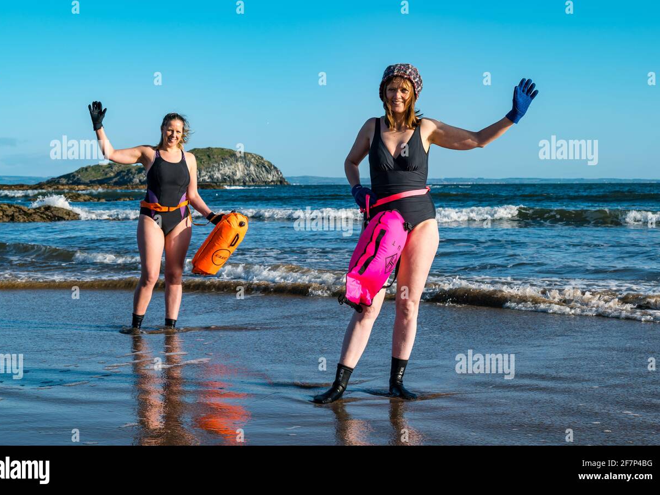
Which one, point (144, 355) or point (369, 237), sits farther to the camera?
point (144, 355)

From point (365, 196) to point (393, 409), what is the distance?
1290mm

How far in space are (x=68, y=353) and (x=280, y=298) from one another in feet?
11.6

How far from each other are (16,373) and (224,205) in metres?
36.0

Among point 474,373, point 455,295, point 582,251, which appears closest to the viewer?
point 474,373

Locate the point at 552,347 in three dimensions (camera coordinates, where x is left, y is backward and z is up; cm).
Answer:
(-191, -585, -86)

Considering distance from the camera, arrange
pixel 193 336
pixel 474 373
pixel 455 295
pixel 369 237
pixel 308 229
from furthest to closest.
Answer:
pixel 308 229
pixel 455 295
pixel 193 336
pixel 474 373
pixel 369 237

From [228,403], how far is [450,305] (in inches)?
175

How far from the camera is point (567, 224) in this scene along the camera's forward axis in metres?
20.4

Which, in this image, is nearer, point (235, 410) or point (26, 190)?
point (235, 410)

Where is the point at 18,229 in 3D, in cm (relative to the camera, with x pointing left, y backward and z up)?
(887, -1919, 51)

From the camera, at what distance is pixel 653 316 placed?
694 cm

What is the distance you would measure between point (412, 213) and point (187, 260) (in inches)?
346

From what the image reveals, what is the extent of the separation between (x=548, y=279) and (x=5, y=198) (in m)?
49.2

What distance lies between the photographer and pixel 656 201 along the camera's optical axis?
106ft

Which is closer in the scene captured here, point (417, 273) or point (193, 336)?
point (417, 273)

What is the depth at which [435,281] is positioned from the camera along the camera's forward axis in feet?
30.0

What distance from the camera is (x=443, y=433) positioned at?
3547 mm

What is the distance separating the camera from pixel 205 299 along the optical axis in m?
8.91

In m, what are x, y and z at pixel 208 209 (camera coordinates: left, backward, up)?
(1.19, -6.63, 0.37)

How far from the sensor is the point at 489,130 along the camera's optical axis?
410 centimetres

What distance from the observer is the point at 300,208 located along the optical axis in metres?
37.4

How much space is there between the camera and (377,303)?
4.16 meters
